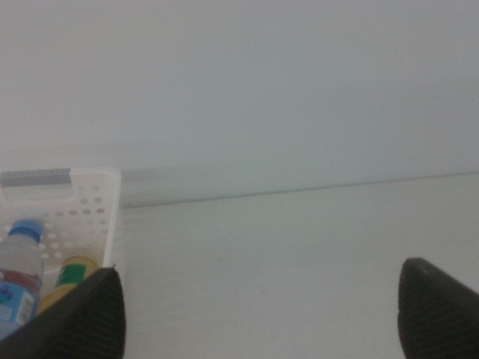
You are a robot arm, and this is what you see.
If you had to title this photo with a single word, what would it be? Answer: Basket
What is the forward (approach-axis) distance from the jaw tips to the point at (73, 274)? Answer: 13.1 in
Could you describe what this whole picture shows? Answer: A mostly bare, pale surface meets a plain light wall, with a white basket at the left holding a clear bottle with a blue cap and another item with a green top. Two dark, blurry gripper fingers poke in at the bottom corners.
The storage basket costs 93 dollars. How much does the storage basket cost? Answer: 93 dollars
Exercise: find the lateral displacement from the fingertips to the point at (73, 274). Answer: left 7.8 in
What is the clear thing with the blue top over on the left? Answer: A plastic bottle
